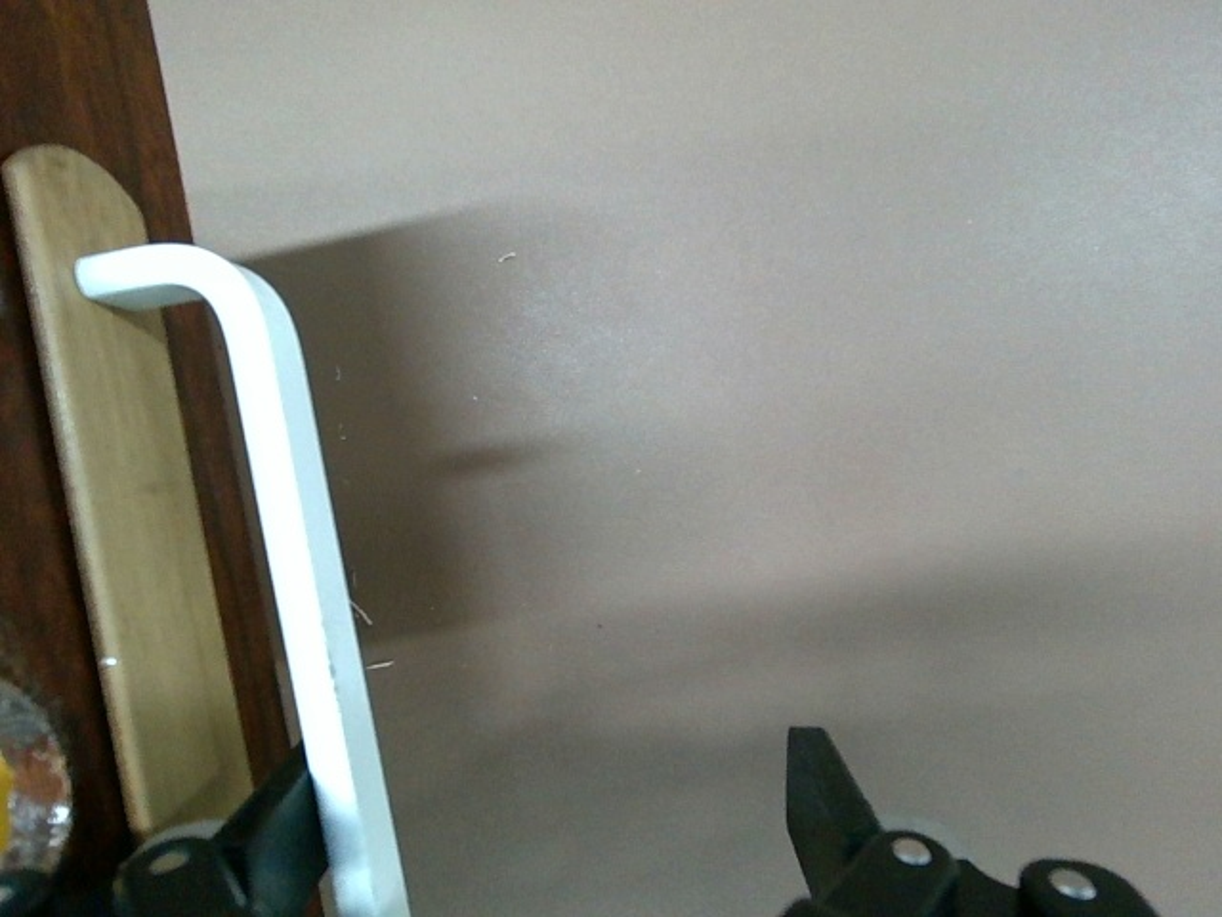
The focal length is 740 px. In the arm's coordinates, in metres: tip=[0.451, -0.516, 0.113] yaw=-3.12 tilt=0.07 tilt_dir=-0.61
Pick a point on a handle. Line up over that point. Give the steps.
Handle: at (289, 518)
Going straight down, the gripper lands at: (609, 613)
Offset right in the image ≈ -0.043 m
Offset up in the image ≈ 0.056 m
Image right, in the arm's axes = (cos(yaw), sin(yaw)) = (cos(-3.12), sin(-3.12)) = (-1.000, -0.022)
Image up, in the arm's axes = (-sin(yaw), cos(yaw)) = (0.022, -1.000)
Move = offset right · image right + offset up · image up = -0.043 · (-1.000, -0.022) + 0.056 · (0.022, -1.000) = (0.044, -0.055) m
New position = tip + move = (0.451, -0.516) + (0.044, -0.055) = (0.495, -0.571) m
Length of the move = √(0.044² + (-0.055)²) = 0.070 m
Lined up before the move (within 0.02 m)? 0.070 ≥ 0.02, so no
